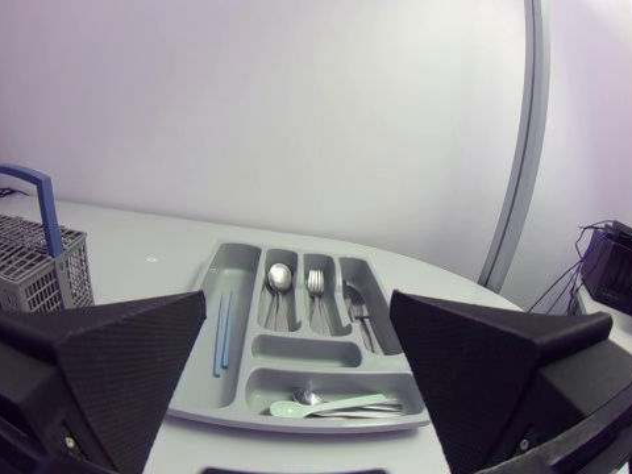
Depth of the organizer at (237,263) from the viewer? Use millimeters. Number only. 541
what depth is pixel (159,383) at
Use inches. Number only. 3
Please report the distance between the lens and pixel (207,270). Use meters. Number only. 0.43
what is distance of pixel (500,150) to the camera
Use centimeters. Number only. 79
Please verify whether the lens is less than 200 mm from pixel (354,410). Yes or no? no
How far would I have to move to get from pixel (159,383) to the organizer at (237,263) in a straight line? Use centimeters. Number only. 48
